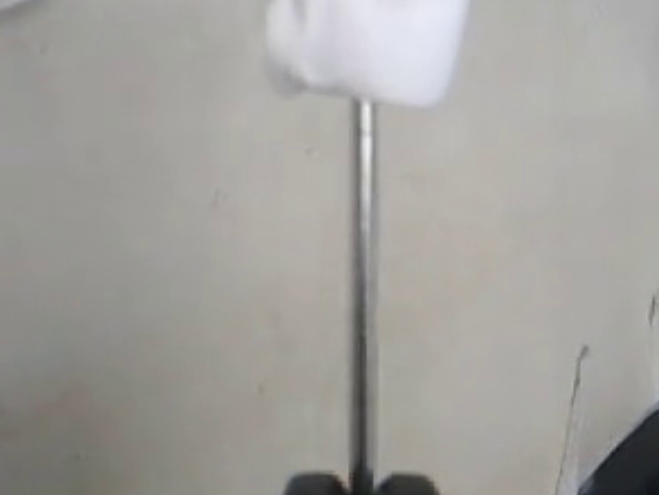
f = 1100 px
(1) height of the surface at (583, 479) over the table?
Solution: Approximately 0 centimeters
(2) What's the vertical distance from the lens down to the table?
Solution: Approximately 15 centimeters
